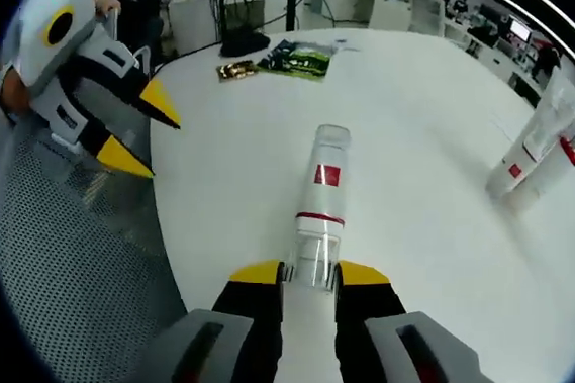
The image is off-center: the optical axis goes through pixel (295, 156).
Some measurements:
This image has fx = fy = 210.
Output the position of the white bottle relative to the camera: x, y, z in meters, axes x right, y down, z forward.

(0.007, 0.017, 0.127)

